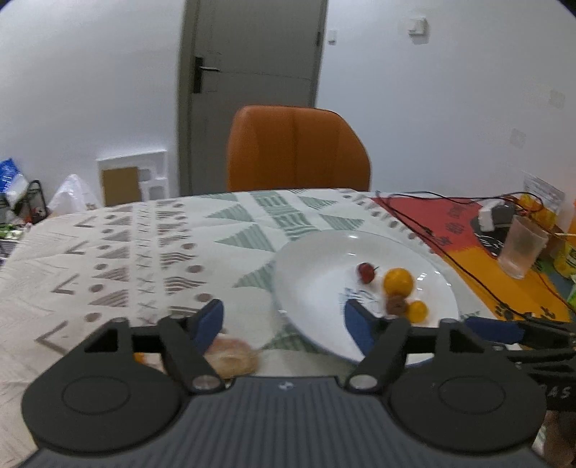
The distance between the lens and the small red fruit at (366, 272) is 11.9 inches.
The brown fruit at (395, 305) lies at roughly 10.1 inches from the camera.
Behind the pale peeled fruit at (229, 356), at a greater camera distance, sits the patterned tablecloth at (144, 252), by 4.5 inches.
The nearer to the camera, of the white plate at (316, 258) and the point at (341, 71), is the white plate at (316, 258).
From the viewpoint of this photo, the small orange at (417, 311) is 9.8 inches away.
